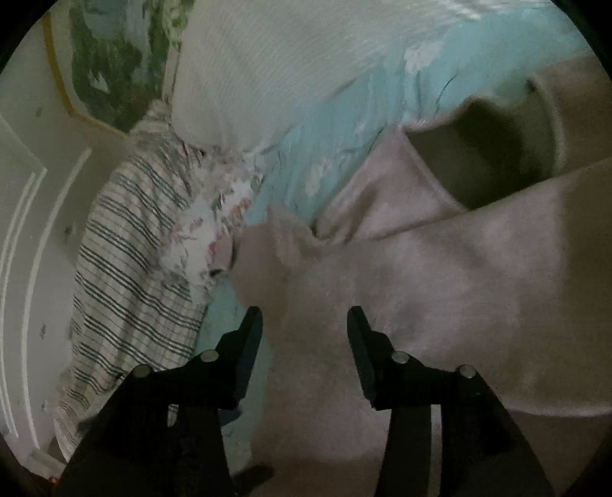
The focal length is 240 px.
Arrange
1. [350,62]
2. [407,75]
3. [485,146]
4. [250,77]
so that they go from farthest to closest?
[250,77], [350,62], [407,75], [485,146]

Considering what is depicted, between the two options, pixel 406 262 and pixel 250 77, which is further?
pixel 250 77

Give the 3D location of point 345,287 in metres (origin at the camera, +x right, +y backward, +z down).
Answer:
(0.037, -0.200, 0.031)

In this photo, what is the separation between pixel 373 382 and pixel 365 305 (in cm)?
10.7

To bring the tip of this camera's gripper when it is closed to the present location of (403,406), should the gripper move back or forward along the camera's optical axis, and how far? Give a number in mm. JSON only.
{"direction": "back", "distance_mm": 70}

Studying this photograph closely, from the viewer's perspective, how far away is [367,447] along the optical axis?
0.120m

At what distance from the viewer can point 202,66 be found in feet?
1.130

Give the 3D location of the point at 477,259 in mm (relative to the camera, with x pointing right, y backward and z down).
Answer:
(109, -117, 4)

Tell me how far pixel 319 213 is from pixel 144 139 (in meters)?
0.763

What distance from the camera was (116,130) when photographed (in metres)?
1.052

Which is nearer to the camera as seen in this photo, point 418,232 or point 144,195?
point 418,232

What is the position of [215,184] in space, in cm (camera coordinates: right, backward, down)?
(-24.9, -63.0, -19.5)

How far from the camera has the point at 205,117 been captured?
509mm

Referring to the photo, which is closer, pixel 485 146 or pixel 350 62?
pixel 485 146

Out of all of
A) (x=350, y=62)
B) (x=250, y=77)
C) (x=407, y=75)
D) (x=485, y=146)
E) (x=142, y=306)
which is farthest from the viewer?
(x=142, y=306)

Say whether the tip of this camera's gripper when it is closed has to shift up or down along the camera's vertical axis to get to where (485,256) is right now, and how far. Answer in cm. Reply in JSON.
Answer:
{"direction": "up", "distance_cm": 3.4}

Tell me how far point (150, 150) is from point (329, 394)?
32.35 inches

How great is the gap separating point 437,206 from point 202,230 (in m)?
0.580

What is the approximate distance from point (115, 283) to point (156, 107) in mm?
683

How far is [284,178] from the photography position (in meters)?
0.446

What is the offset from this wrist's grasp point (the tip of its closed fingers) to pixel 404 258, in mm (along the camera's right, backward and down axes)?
(75, -35, -31)

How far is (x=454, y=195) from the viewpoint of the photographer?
15.0 centimetres

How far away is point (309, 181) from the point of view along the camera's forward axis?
1.180ft

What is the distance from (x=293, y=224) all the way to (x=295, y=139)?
269mm

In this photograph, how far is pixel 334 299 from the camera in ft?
0.668

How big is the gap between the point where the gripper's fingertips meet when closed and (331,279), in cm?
8.9

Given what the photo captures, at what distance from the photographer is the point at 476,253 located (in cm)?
11.9
